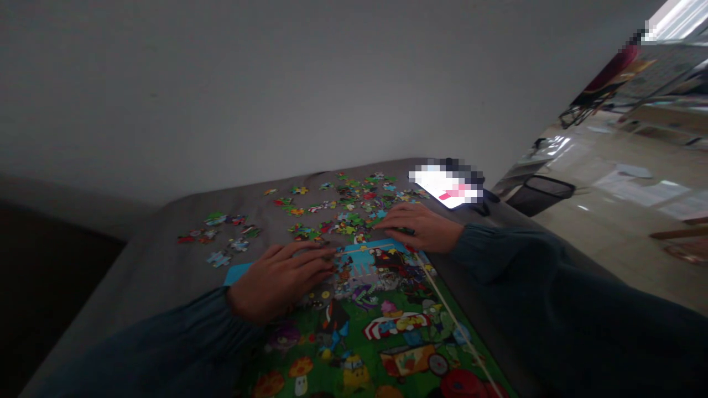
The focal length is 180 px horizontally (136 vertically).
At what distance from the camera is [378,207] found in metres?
0.367

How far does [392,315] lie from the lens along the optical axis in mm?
214

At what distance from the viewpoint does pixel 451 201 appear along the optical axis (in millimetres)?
373

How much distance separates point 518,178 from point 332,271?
1.580 meters

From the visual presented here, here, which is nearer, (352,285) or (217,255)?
(352,285)

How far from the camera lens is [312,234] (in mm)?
317

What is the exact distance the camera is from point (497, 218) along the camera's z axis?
335 millimetres

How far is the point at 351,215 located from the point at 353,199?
55 mm

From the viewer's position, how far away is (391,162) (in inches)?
19.25

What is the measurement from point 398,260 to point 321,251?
4.67 inches

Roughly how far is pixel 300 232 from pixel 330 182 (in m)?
0.182

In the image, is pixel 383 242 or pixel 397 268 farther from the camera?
pixel 383 242

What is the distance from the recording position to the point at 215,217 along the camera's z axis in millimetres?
351

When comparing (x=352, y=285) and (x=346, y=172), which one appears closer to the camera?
(x=352, y=285)

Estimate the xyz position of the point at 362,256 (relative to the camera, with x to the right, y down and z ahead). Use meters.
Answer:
(0.005, 0.119, 0.282)

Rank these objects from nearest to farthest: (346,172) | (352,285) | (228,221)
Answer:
(352,285)
(228,221)
(346,172)

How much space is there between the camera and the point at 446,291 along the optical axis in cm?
23.4

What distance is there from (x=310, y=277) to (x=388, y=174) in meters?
0.346

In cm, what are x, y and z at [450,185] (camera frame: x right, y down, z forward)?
(24.8, -5.4, 48.1)

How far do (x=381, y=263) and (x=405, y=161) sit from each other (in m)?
0.362

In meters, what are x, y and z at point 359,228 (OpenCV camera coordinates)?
(0.001, 0.069, 0.327)

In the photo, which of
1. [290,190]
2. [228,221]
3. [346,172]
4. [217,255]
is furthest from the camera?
[346,172]

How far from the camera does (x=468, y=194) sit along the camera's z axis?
38.3cm
